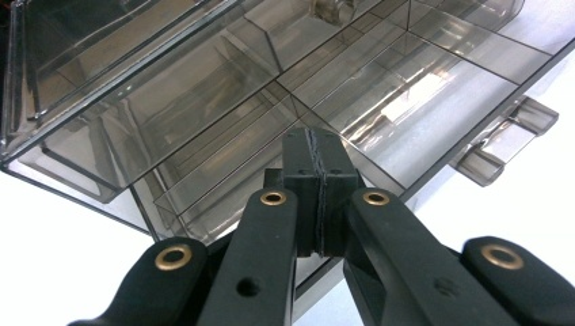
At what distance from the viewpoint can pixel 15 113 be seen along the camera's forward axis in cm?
8.5

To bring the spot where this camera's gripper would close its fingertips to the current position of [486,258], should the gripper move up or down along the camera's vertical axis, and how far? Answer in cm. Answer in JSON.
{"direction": "down", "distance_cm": 2.3}

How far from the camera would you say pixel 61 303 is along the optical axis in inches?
6.78

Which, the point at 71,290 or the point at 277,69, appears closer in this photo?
the point at 277,69

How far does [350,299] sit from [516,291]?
0.081 m

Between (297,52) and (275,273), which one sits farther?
(297,52)

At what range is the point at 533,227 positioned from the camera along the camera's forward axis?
0.124 m

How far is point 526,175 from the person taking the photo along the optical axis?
135 mm

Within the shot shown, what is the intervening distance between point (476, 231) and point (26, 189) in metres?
0.321

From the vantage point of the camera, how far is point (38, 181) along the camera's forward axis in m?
0.084

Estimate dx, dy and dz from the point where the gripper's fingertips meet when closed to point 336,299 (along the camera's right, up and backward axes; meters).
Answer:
(0.016, -0.061, -0.014)

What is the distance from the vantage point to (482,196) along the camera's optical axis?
0.136 m

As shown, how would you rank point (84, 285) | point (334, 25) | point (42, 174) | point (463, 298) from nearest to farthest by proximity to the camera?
point (463, 298) → point (42, 174) → point (334, 25) → point (84, 285)

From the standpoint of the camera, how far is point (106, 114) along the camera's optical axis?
0.083 metres

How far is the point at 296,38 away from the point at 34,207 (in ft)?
0.812

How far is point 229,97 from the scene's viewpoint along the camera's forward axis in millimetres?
105

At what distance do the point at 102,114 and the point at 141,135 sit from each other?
0.046 feet

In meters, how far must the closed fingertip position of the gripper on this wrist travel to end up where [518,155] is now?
0.112

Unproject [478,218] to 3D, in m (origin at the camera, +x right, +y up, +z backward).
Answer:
(0.086, -0.025, -0.132)

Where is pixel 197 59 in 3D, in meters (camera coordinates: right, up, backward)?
(-0.027, 0.031, -0.088)

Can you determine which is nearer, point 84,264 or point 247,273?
point 247,273

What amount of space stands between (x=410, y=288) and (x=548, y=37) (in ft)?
0.658

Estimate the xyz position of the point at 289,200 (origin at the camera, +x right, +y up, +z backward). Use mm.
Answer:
(0, -9, -75)

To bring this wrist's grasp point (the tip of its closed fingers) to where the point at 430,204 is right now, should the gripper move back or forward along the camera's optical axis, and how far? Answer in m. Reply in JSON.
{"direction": "forward", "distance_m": 0.033}

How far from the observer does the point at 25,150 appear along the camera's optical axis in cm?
7.7

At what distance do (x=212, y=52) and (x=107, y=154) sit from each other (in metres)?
0.045

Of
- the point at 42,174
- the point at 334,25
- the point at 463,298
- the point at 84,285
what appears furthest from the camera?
the point at 84,285
